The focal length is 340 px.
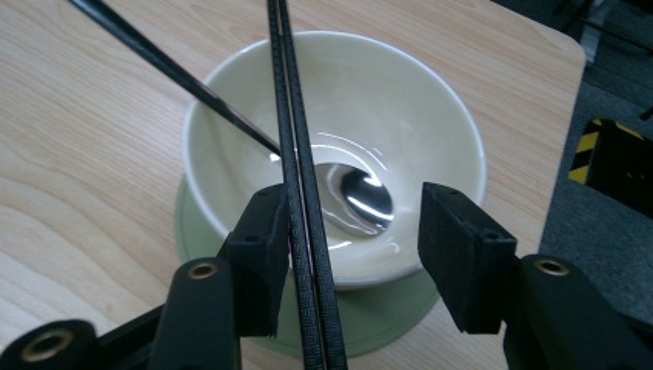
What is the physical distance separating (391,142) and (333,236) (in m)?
0.062

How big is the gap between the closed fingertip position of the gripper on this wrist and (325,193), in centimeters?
5.6

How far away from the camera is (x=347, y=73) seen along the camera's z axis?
0.173 metres

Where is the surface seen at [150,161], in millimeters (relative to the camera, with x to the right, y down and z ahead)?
(-103, -14, 196)

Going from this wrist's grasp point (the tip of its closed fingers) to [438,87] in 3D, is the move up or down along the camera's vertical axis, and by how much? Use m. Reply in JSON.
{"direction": "up", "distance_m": 0.052}

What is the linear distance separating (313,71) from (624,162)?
54.31 inches

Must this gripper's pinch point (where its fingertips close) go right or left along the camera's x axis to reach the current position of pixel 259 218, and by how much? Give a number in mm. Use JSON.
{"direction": "left", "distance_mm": 25}

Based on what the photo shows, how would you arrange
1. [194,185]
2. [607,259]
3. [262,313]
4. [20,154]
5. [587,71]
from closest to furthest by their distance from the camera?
[262,313]
[194,185]
[20,154]
[607,259]
[587,71]

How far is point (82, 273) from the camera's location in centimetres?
16.3

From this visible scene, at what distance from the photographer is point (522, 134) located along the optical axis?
0.803 feet

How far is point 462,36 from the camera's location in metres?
0.290

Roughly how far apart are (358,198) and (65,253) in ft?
0.489

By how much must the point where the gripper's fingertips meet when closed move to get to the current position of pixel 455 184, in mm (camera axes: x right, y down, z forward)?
(49, -7, 36)

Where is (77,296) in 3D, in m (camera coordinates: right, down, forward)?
(-0.118, 0.053, 0.158)

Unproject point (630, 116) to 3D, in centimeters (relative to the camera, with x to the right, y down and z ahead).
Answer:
(114.8, -25.7, 125.3)

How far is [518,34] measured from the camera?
0.989ft

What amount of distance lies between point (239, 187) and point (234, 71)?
0.054 metres

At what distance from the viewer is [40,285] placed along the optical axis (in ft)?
0.518

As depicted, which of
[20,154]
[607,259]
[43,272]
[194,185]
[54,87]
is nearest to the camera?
[194,185]

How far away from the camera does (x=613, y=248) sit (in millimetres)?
973

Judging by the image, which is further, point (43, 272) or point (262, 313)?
point (43, 272)

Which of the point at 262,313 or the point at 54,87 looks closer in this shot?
the point at 262,313

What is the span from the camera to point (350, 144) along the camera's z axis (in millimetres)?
193

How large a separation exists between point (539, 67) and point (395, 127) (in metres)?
0.192

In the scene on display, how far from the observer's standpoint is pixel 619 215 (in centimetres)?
103.2

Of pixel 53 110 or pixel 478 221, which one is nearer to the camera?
pixel 478 221

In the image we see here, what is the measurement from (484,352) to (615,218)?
1.180 meters
